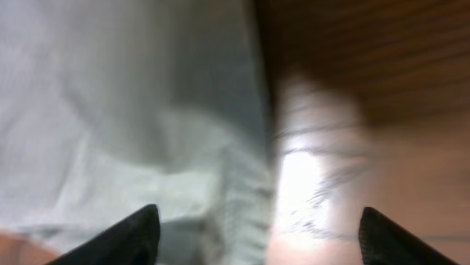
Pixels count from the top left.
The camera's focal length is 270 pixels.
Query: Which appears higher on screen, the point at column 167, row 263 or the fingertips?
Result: The fingertips
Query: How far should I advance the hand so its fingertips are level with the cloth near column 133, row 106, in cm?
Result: 5.9
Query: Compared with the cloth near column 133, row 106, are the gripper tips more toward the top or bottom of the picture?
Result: Bottom
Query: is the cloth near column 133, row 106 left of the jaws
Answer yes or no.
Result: Yes
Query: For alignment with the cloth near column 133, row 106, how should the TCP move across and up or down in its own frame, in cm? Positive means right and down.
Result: [-6.6, -2.5]
